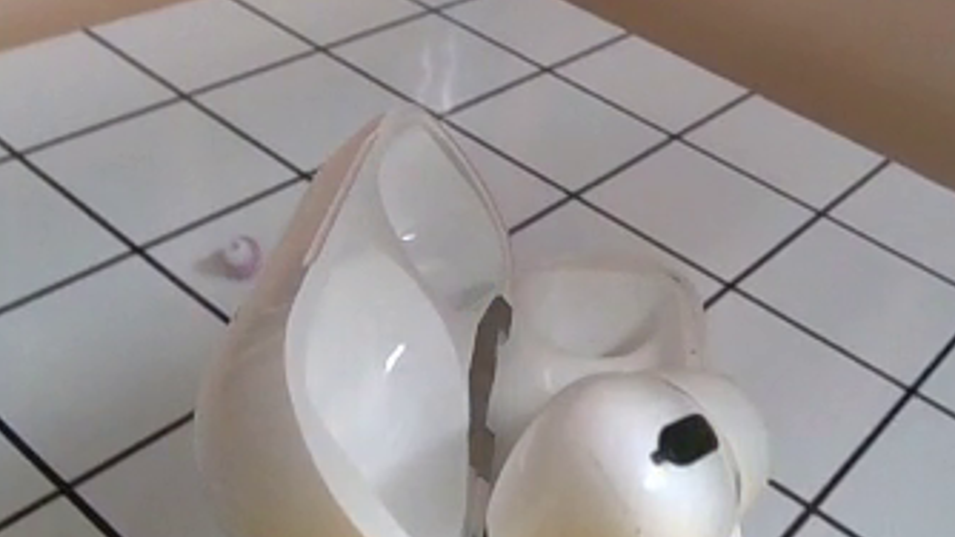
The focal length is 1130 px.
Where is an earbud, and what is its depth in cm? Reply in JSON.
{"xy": [624, 487], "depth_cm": 7.2}
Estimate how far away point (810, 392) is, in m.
0.509
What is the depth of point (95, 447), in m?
0.419
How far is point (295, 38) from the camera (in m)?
0.703
